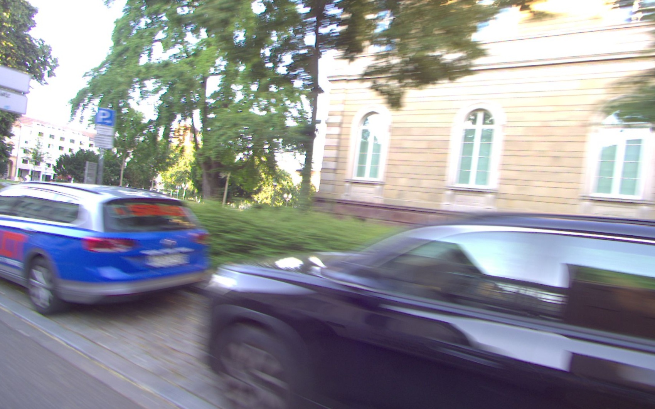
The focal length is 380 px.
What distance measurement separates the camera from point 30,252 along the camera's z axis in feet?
14.7

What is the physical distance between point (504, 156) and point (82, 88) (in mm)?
16785

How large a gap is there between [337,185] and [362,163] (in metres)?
4.00

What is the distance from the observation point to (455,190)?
16.5m

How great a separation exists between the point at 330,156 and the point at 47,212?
15927 millimetres

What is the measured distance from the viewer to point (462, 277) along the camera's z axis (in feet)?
10.9

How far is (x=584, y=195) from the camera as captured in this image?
46.1 feet

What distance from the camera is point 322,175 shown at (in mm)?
20131

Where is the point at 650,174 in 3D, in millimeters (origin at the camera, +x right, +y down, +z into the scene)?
(11366, -1017, 13061)

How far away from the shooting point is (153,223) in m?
4.62

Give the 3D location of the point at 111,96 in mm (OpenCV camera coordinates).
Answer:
(-7160, -3468, 13090)

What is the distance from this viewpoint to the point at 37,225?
462cm

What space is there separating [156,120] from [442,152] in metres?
12.0

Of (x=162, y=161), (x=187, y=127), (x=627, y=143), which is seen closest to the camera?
(x=627, y=143)

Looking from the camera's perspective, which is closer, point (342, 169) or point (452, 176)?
point (452, 176)

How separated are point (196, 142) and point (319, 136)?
1159cm

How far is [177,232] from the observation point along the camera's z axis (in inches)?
184

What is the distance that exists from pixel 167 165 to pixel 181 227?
39.7 m

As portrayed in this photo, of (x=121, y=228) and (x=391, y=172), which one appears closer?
(x=121, y=228)

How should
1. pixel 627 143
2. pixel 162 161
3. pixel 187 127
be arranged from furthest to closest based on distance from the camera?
pixel 162 161
pixel 187 127
pixel 627 143

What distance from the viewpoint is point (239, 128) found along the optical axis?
13.5 m

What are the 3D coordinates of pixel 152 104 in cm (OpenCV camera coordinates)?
(-752, -413, 1688)

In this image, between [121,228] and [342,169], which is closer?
[121,228]
